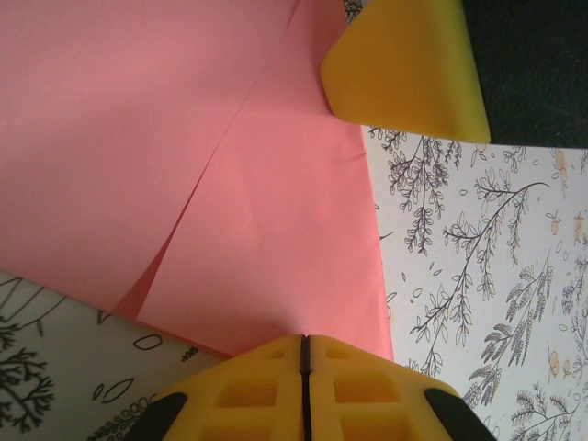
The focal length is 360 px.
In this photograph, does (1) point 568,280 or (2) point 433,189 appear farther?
(1) point 568,280

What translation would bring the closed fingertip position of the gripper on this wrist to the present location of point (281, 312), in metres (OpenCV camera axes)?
(-0.006, -0.010, 0.000)

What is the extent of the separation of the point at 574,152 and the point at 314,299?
0.742 feet

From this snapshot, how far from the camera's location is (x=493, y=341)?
159 millimetres

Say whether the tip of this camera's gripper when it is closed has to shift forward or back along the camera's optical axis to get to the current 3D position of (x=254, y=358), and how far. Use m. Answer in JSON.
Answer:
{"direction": "back", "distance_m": 0.018}

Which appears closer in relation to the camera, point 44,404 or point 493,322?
point 44,404

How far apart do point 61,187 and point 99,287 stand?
0.02 meters

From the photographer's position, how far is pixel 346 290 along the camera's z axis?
10.7 cm

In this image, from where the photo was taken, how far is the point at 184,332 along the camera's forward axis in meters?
0.08

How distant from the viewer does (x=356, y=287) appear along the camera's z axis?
109 millimetres

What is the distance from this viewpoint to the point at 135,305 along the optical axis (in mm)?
74

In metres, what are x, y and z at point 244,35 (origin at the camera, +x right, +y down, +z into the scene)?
(-0.013, -0.047, 0.091)

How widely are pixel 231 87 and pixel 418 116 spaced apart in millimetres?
46

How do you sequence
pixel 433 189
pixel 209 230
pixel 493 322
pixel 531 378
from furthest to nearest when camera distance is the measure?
pixel 531 378
pixel 493 322
pixel 433 189
pixel 209 230

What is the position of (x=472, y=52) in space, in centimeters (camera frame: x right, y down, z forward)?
(2.9, -2.8, 5.8)

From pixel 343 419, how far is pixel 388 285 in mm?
68

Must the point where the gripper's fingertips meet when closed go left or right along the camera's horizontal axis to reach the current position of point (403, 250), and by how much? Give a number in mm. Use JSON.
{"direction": "right", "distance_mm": 35}

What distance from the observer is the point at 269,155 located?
0.09 meters

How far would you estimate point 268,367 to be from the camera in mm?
72

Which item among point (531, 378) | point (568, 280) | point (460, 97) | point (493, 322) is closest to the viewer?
point (460, 97)

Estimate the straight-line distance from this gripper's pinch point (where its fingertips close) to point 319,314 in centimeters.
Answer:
1.1

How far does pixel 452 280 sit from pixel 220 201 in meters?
0.10

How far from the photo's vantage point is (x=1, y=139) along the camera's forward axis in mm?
62

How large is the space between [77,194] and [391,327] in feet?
0.32

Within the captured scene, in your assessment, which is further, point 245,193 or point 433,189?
point 433,189

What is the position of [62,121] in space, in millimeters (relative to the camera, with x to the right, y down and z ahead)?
(-45, -19, 67)

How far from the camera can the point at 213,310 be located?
0.08 meters
